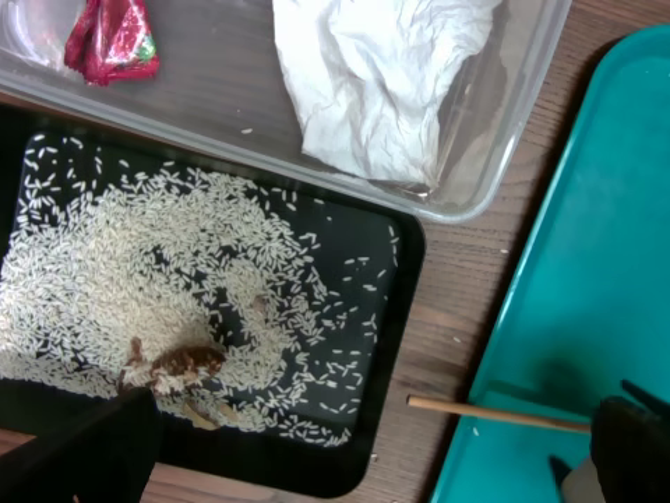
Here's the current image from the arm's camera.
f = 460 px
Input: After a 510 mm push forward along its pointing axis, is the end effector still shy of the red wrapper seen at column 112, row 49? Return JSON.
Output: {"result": false}
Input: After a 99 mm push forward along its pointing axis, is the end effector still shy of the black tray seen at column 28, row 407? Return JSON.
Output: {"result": true}
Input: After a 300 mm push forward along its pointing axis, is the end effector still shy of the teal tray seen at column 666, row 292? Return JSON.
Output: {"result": false}
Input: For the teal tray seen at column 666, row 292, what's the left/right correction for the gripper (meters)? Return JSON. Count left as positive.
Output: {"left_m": -0.198}
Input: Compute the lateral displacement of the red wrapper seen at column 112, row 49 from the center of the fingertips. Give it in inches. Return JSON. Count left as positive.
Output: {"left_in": 6.1}
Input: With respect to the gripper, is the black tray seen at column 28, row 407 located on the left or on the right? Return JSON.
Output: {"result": "left"}
